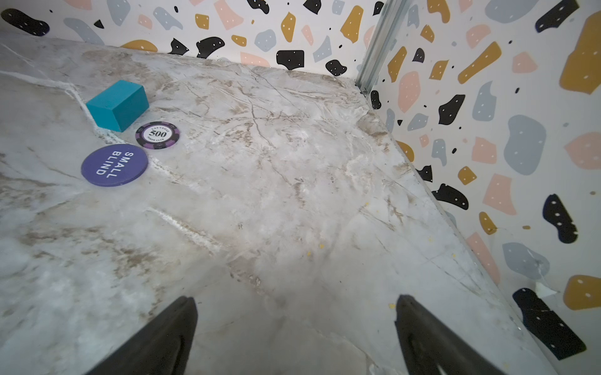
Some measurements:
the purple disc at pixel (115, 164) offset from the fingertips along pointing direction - 11.4cm
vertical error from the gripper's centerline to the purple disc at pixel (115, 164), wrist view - 1.9cm up
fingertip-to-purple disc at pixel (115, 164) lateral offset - 16.4cm to the left
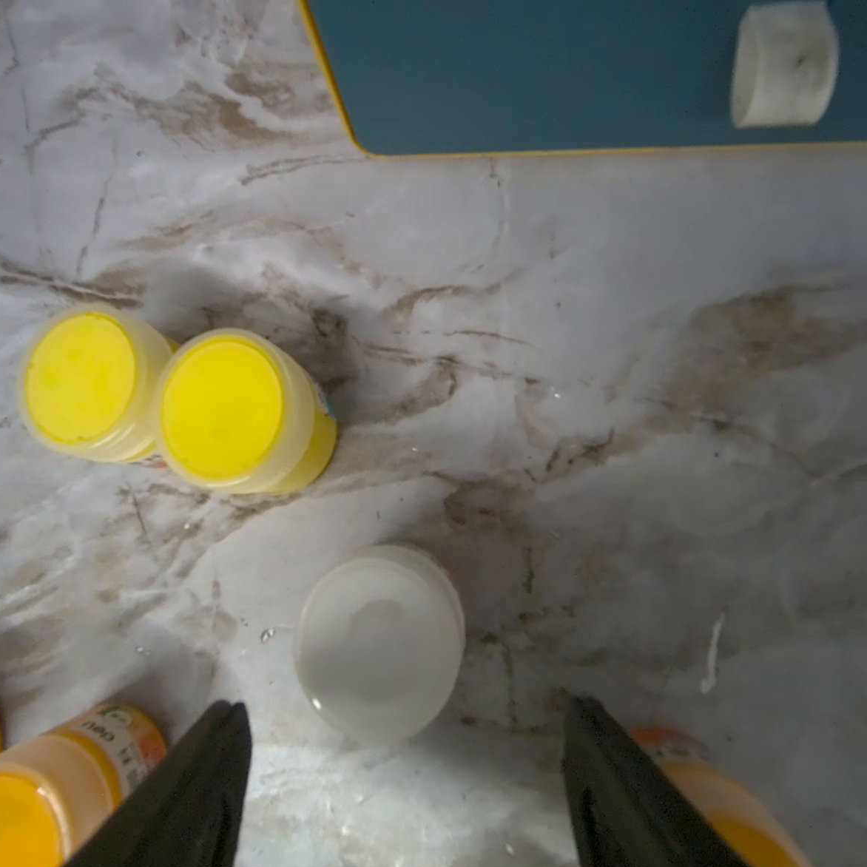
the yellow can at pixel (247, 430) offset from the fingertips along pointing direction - 3.3cm
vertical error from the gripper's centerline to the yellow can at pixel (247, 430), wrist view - 4.2cm up
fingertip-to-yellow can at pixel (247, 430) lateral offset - 3.5cm to the left
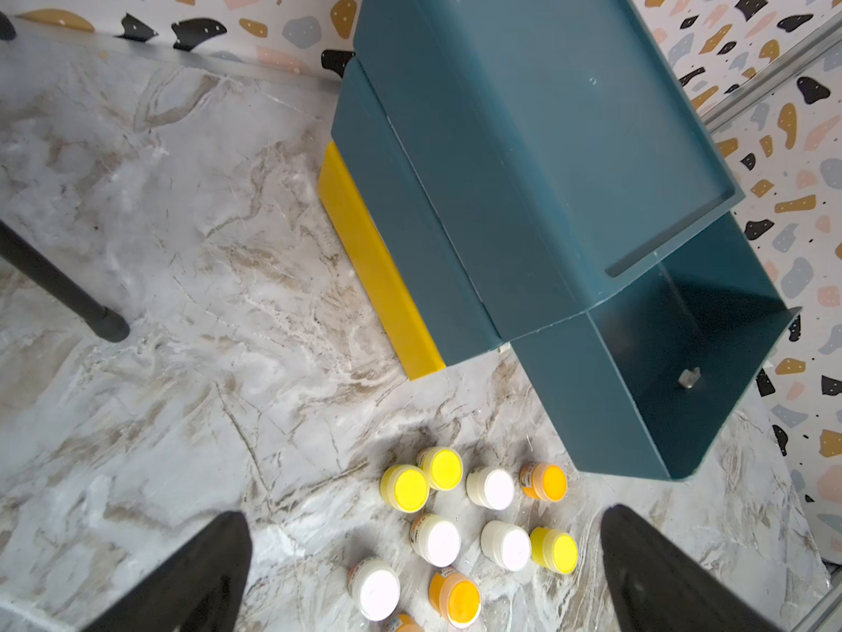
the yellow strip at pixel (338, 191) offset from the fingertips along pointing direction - 27.0cm
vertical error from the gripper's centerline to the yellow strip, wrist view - 3.8cm up
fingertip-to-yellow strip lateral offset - 7.5cm to the left
